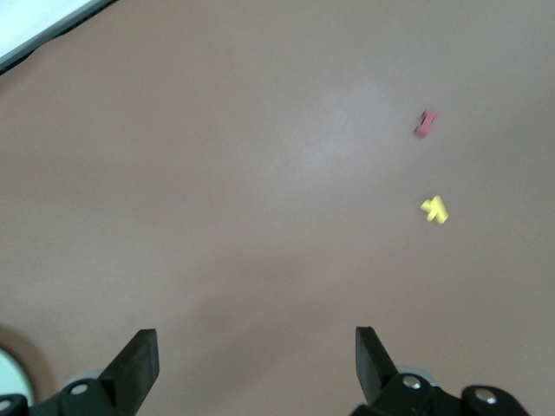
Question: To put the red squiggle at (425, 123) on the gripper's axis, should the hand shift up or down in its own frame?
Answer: It's up in the gripper's frame.

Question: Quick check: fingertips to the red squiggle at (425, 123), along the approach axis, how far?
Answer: That'd be 289 millimeters.

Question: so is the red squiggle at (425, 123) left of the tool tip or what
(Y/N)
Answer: N.

